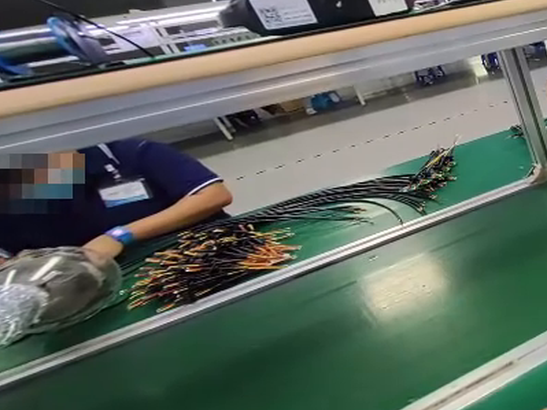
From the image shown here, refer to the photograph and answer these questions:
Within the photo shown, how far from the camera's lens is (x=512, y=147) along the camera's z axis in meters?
1.21

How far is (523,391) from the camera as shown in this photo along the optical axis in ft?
1.57

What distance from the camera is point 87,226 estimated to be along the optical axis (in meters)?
1.78

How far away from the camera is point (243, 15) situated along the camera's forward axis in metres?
0.38

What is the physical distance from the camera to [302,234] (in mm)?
1101

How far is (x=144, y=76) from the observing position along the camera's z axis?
0.36 m

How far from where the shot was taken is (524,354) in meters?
0.52

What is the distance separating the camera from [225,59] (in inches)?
13.86

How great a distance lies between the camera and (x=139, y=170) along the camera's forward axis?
1.53 m
